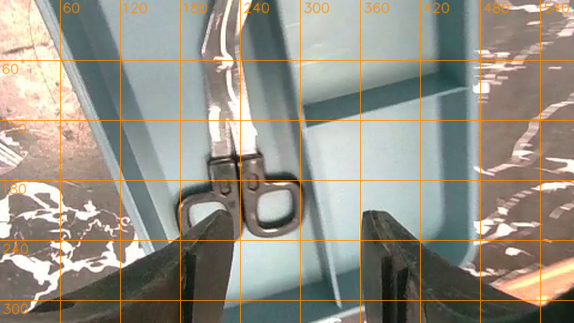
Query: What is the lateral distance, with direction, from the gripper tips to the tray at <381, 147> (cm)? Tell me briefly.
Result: My estimate is 3.9 cm to the right.
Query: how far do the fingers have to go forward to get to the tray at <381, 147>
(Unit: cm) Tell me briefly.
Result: Close to 7.5 cm.
